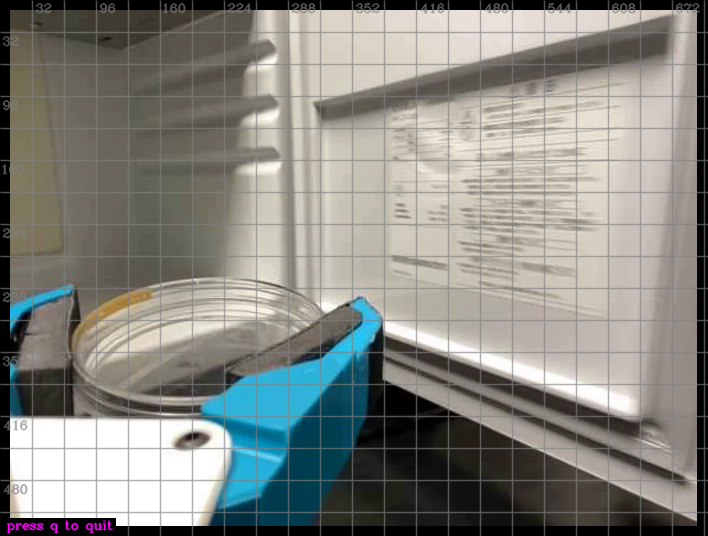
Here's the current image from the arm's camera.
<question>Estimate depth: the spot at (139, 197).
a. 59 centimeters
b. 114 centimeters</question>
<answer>a.</answer>
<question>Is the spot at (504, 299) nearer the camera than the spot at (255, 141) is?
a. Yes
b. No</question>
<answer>a.</answer>
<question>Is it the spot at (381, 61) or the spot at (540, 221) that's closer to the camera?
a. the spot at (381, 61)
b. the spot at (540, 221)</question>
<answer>b.</answer>
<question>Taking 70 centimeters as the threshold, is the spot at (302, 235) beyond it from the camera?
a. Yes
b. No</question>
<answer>b.</answer>
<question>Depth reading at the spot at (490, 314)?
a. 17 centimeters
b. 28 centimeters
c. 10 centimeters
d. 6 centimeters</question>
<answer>b.</answer>
